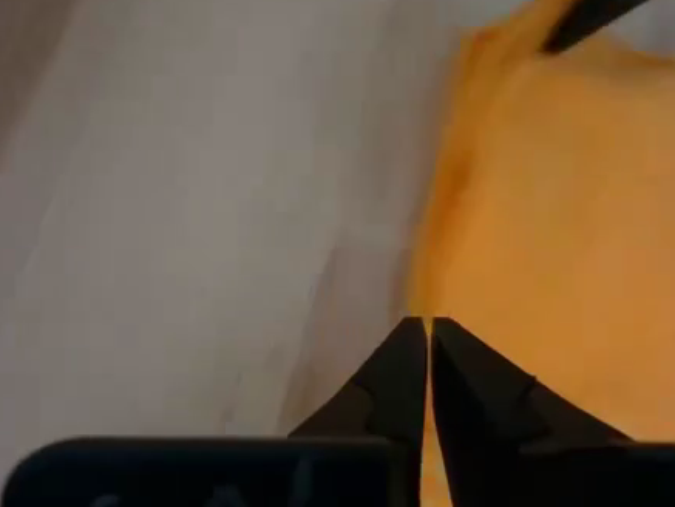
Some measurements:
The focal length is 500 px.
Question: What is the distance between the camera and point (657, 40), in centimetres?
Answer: About 23.4 cm.

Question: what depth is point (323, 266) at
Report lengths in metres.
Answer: About 0.173 m.

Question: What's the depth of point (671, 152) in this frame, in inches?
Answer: About 8.2 in.

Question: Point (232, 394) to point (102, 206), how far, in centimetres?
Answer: About 7.2 cm.

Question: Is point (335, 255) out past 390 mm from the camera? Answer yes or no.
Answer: No.

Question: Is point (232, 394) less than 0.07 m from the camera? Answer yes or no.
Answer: No.

